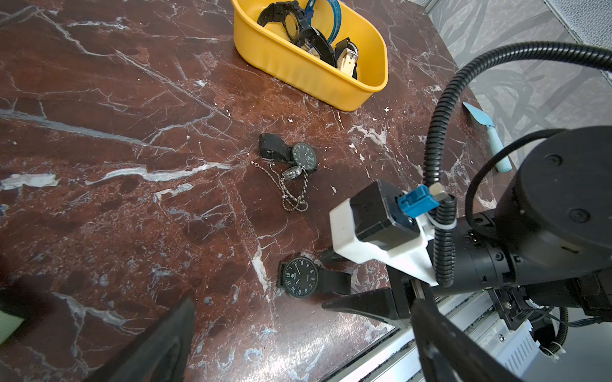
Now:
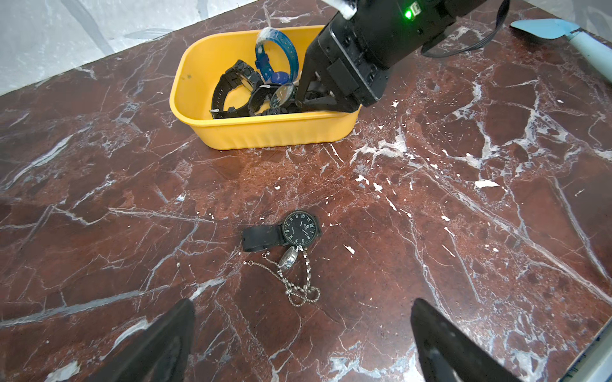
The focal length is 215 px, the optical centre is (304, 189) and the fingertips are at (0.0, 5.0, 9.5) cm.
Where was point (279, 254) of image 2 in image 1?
[281, 169]
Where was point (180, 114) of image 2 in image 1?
[239, 6]
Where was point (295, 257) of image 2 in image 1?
[299, 173]
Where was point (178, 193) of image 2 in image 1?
[198, 77]
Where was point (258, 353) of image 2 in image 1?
[249, 231]
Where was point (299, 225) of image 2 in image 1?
[304, 154]
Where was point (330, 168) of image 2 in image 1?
[333, 128]
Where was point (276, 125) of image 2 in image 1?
[314, 68]
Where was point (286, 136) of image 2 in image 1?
[312, 83]
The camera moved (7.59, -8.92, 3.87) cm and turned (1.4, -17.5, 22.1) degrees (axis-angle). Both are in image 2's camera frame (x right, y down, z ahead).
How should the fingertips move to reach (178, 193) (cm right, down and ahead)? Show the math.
Match in image 1: (198, 77)
Lens distortion: small, but non-square pixels can throw off triangulation
Depth ~ 27.8 cm
Right of the camera ~ -16.4 cm
Down from the camera ~ 0.4 cm
Offset = (right, down, depth) - fingertips = (-16.4, 0.4, 27.8) - (0.0, 5.0, 9.5) = (-16.4, -4.6, 18.3) cm
Between the fingers? no
